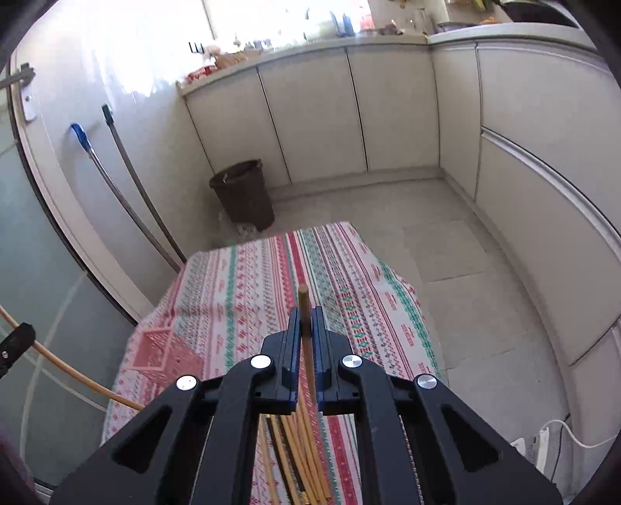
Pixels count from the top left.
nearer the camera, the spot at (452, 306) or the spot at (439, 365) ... The spot at (439, 365)
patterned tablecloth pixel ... (252, 280)
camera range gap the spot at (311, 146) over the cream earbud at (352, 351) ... No cream earbud visible
